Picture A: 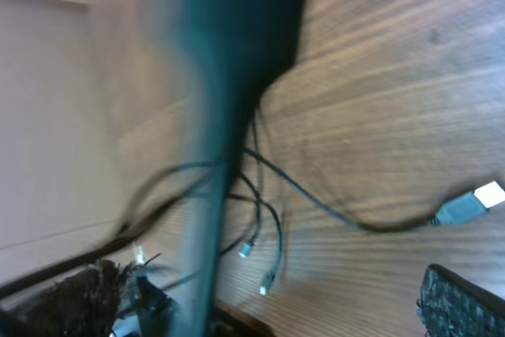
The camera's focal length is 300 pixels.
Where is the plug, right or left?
Right.

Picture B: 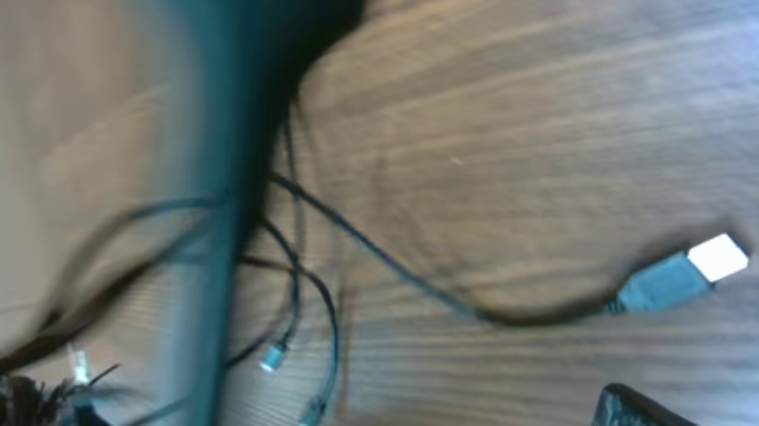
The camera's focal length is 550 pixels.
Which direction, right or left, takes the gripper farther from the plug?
Left.

